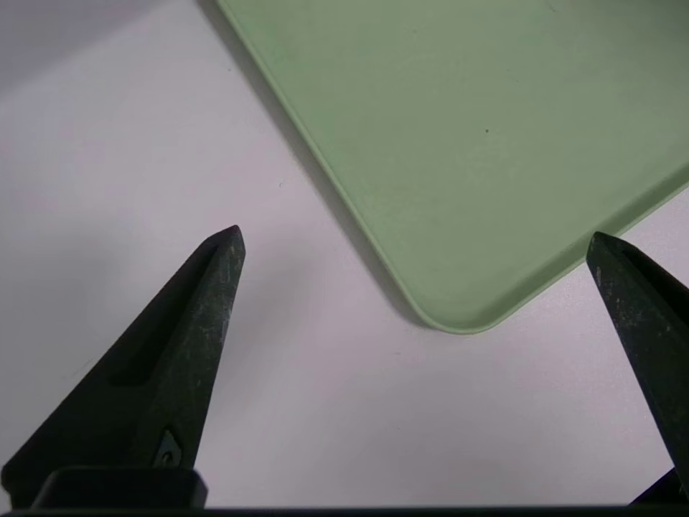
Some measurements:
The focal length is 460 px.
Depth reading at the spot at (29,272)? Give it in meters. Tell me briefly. 0.226 m.
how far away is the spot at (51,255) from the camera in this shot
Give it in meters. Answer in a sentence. It's roughly 0.227 m from the lens.
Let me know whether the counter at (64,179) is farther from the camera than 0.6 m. No.
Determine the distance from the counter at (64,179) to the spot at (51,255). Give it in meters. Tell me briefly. 0.036 m
